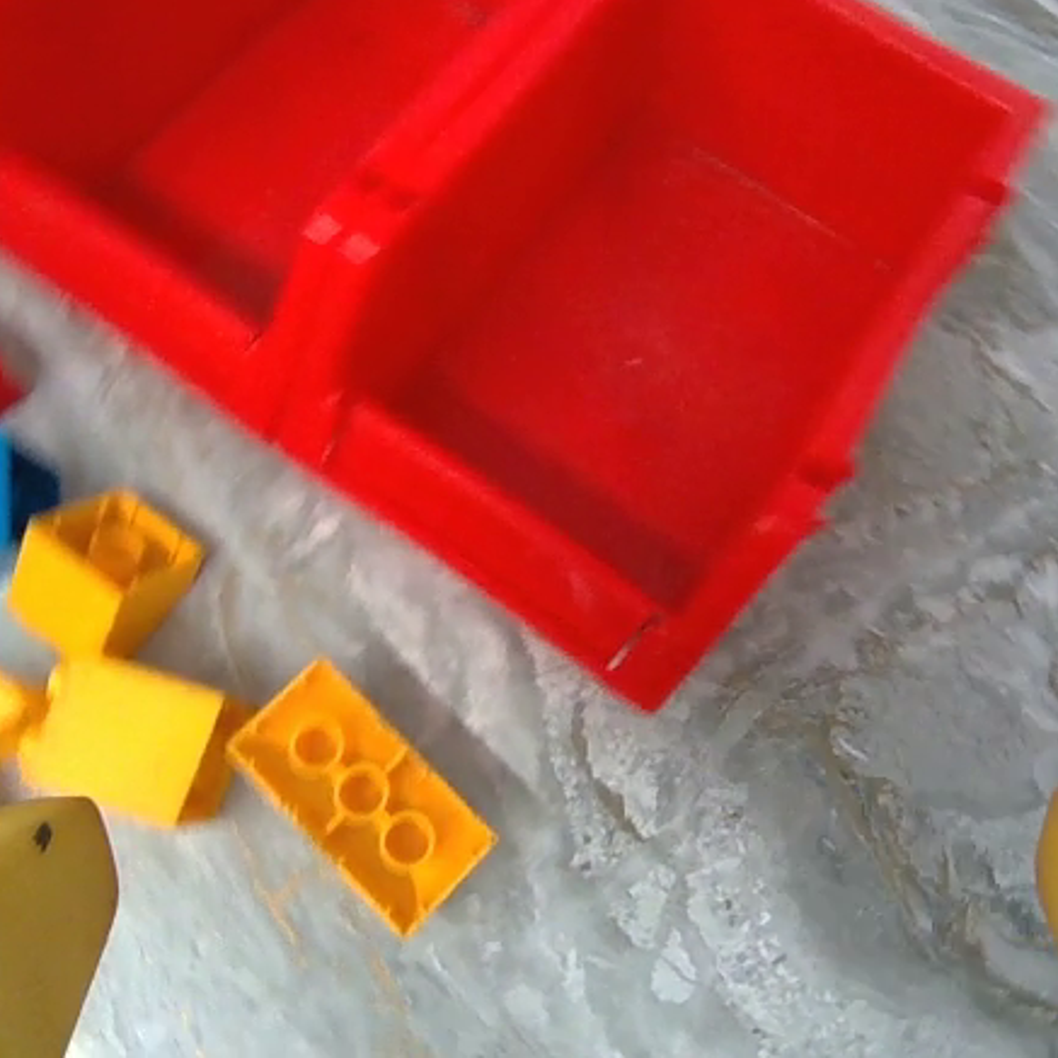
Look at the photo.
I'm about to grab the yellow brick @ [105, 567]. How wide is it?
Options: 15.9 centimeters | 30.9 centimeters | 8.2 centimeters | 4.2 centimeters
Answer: 4.2 centimeters
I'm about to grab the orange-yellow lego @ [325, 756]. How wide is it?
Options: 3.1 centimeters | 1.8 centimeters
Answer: 3.1 centimeters
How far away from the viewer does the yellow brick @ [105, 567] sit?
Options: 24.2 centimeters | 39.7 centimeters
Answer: 24.2 centimeters
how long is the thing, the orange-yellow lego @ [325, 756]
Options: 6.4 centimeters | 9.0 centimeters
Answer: 6.4 centimeters
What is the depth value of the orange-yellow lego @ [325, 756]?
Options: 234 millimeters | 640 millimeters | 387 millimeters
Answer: 234 millimeters
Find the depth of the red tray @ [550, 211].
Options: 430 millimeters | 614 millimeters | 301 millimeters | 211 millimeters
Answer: 301 millimeters
